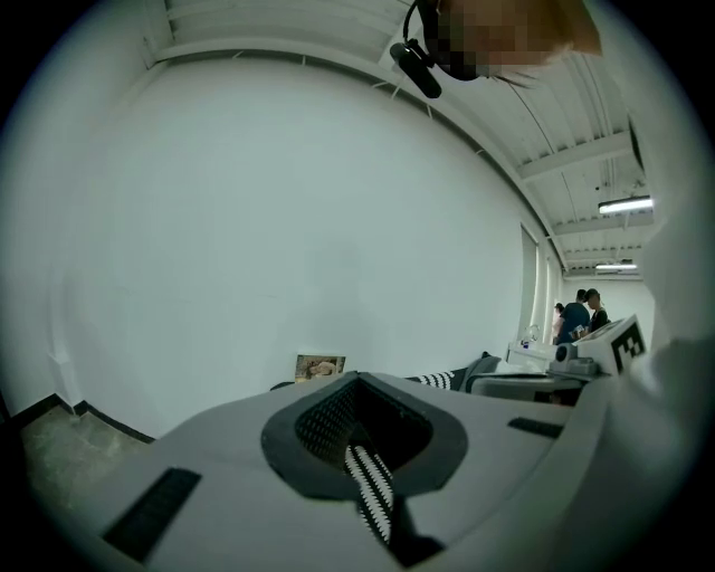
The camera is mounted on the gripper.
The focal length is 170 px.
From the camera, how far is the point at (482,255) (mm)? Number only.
1169
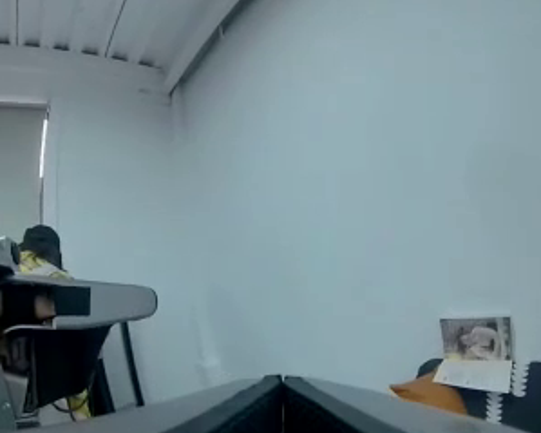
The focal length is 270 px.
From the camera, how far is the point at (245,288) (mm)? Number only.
1521
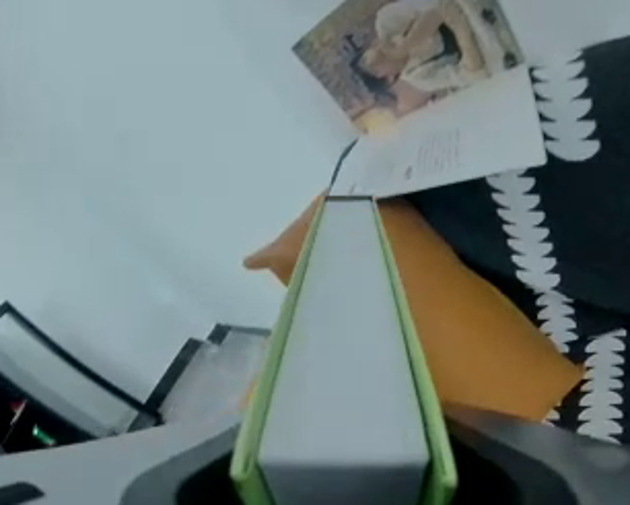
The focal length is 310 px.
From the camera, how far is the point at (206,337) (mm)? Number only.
1829
